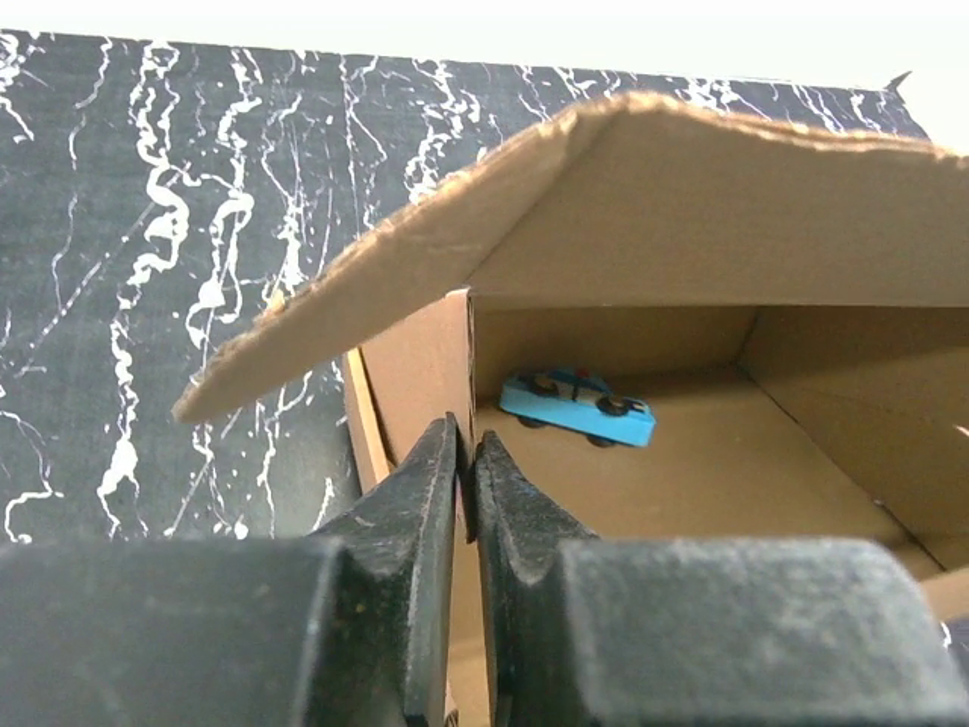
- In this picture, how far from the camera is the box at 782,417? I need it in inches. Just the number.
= 13.8
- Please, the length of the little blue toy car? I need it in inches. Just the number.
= 3.3
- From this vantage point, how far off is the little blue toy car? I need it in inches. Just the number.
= 12.8
